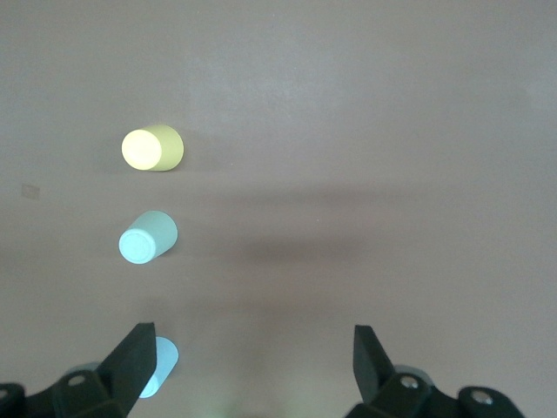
> gripper has to go right for the light blue cup at pixel 151,235? (Y/N)
N
> The light blue cup at pixel 151,235: how far in front of the fingers, along the direction the hand points, in centimetres? Just the number.
34.9
